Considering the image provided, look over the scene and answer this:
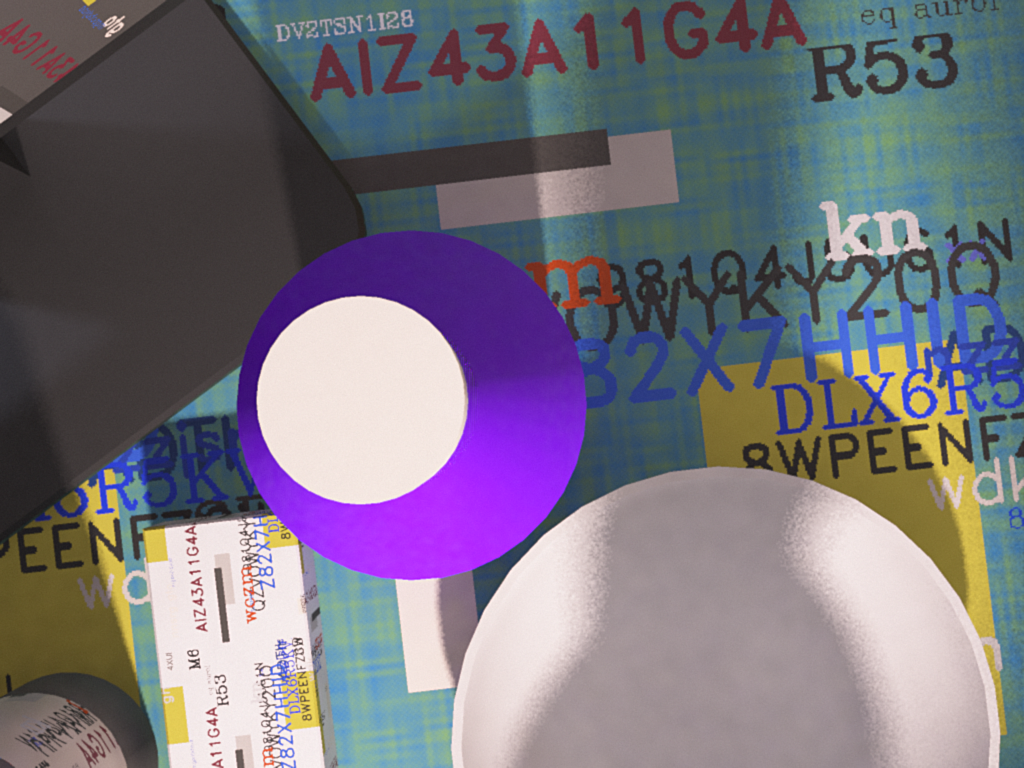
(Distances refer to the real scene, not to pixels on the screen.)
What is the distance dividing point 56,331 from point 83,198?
4.5 cm

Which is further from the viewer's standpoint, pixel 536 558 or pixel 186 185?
pixel 186 185

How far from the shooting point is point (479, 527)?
1.059 ft

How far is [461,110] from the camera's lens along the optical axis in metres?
0.531

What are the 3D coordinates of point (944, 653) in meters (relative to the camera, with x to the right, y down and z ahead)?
(0.136, 0.085, 0.499)

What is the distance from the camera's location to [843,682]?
52.3cm

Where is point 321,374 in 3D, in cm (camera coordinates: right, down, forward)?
(-2.8, -0.1, 22.8)

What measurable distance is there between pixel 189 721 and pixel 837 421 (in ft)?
0.761

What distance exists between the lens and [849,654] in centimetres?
52.1

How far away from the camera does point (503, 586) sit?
0.485 metres

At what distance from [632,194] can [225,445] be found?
0.160m

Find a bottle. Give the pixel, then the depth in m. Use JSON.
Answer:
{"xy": [405, 404], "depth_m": 0.228}

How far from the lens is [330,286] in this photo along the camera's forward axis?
1.055 ft

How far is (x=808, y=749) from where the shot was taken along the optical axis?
20.59 inches

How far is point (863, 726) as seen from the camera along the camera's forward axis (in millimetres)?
520

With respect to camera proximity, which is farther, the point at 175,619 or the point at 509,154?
the point at 509,154

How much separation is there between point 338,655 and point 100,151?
18.4 cm

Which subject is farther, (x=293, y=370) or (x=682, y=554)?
(x=682, y=554)
